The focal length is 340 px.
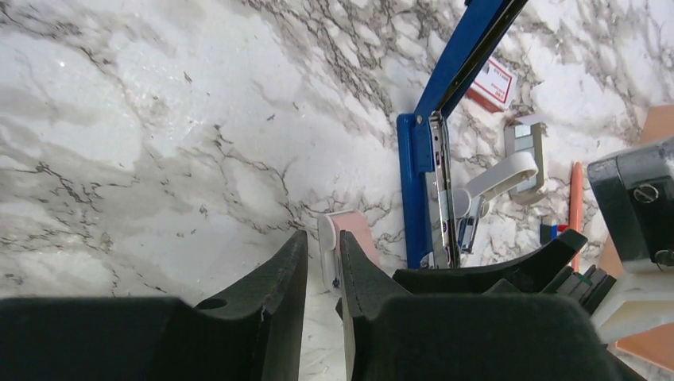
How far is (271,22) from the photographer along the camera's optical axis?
8.89 inches

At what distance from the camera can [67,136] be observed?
0.599ft

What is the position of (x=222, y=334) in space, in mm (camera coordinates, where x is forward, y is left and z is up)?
(46, 16, -19)

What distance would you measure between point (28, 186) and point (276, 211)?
135 mm

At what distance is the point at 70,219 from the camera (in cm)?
18.6

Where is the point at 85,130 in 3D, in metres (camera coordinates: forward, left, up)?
(0.186, 0.139, 0.035)

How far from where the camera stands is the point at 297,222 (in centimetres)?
24.7

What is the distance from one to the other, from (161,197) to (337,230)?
0.11 metres

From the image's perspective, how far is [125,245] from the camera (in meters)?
0.20

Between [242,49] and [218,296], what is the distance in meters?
0.19

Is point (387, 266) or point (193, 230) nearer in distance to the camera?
point (193, 230)

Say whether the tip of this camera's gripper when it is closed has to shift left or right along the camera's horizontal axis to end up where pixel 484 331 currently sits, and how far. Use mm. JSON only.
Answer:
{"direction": "right", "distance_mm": 21}

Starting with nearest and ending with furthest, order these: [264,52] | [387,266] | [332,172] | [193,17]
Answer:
1. [193,17]
2. [264,52]
3. [332,172]
4. [387,266]

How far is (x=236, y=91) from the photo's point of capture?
220mm

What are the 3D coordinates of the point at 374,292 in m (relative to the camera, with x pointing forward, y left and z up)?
(0.082, -0.008, -0.023)

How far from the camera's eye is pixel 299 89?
0.24 metres

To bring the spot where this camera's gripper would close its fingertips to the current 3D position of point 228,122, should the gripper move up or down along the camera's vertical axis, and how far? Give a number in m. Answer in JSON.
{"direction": "up", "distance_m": 0.065}

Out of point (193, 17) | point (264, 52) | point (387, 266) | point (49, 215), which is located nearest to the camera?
point (49, 215)

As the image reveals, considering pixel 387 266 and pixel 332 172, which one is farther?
pixel 387 266

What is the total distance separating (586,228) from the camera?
421 mm

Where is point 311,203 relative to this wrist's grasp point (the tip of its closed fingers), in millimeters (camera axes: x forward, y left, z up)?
(102, 14, 12)

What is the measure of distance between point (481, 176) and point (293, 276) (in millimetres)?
227

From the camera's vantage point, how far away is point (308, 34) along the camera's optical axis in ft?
0.78

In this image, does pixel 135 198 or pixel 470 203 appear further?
pixel 470 203

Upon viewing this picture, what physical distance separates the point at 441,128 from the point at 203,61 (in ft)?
0.57

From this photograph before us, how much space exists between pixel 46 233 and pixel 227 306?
0.17m

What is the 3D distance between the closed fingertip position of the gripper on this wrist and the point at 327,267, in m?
0.11
